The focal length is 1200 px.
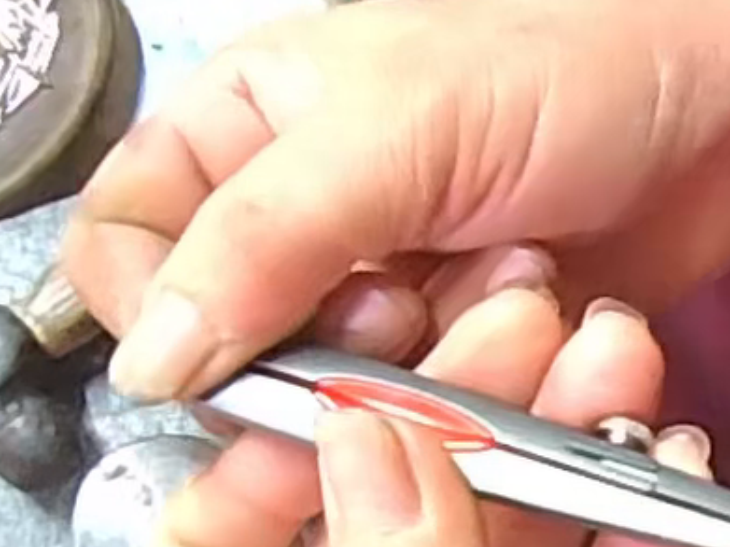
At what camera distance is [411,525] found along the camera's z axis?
0.152 meters

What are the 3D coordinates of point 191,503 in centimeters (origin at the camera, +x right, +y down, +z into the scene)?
(-2.8, 3.6, 18.8)

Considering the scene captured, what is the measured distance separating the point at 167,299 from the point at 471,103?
0.051m

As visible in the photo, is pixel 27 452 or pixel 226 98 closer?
pixel 226 98

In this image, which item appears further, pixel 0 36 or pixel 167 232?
pixel 0 36

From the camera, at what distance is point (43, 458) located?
225 mm

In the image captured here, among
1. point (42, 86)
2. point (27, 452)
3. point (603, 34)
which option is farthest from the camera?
point (42, 86)

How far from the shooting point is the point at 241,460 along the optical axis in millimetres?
181

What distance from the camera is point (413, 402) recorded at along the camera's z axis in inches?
6.61

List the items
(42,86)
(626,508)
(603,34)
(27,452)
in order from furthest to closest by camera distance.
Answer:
(42,86) → (27,452) → (603,34) → (626,508)

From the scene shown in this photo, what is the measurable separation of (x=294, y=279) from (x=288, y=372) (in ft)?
0.049

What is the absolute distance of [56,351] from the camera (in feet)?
0.776

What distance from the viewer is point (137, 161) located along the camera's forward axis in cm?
19.8

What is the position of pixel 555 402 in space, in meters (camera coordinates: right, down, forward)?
(0.026, 0.017, 0.162)

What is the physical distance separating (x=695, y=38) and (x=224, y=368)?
8.7 centimetres

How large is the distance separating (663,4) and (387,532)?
93 mm

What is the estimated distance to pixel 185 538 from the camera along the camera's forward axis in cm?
18.8

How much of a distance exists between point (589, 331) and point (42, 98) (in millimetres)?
214

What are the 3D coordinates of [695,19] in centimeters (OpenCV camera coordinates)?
(5.1, -3.9, 18.8)

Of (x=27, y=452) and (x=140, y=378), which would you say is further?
(x=27, y=452)

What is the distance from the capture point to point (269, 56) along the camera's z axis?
0.642ft

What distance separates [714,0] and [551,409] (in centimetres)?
7.4

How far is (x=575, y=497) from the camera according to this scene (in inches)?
6.16
